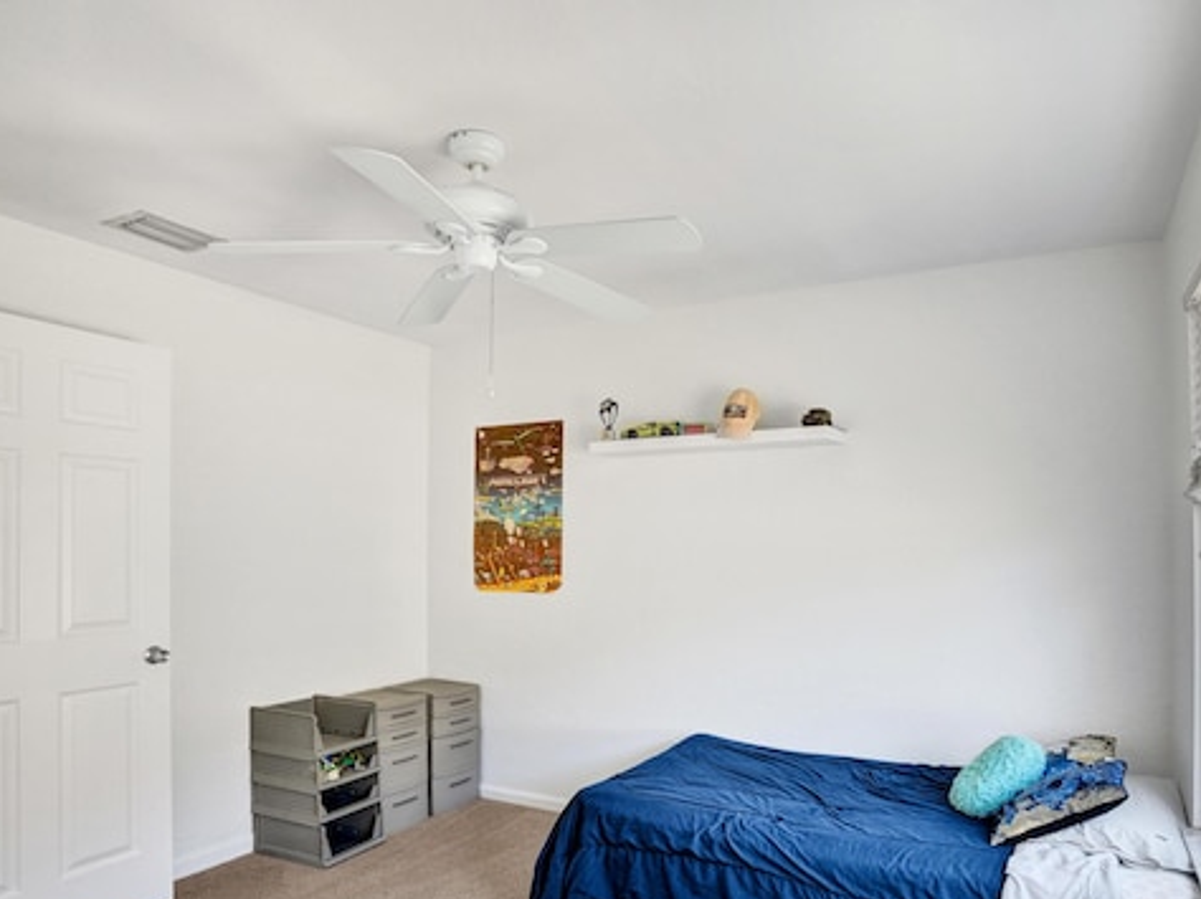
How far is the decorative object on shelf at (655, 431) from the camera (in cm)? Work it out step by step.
Endpoints: (621, 431), (683, 427)
Physical size ≈ 28.7 cm
Size in pixels = √((683 - 621)² + (431 - 427)²) = 62 px
Focal length ≈ 810 px
Depth = focal length · physical size / size in pixels = 810 · 28.7 / 62 = 375.0 cm
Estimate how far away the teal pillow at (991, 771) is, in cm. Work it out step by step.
Endpoints: (955, 811), (1038, 742)
Physical size ≈ 35.8 cm
Size in pixels = √((1038 - 955)² + (811 - 742)²) = 108 px
Depth = focal length · physical size / size in pixels = 810 · 35.8 / 108 = 268.5 cm
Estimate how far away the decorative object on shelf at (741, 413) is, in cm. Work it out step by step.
Endpoints: (739, 387), (739, 439)
Physical size ≈ 22.2 cm
Size in pixels = 439 - 387 = 52 px
Depth = focal length · physical size / size in pixels = 810 · 22.2 / 52 = 345.8 cm
